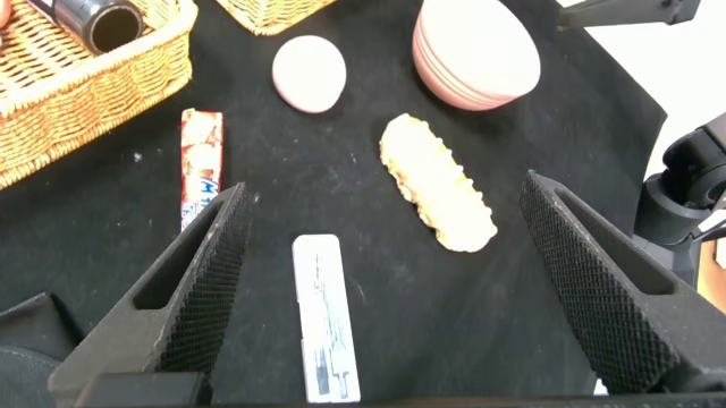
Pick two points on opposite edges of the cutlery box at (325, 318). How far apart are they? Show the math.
Physical span ≈ 3.5 cm
Edges: (301, 321), (348, 316)
Apparent span = √((348 − 301)² + (321 − 316)²) = 47 px
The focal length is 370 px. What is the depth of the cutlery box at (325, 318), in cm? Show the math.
Depth = focal length × physical span / apparent span = 370 × 3.5 / 47 = 27.6 cm
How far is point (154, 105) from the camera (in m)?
0.288
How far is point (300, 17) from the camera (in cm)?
37.7
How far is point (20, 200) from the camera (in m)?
0.230
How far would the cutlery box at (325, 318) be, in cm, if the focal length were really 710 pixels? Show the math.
Depth = focal length × physical span / apparent span = 710 × 3.5 / 47 = 52.9 cm
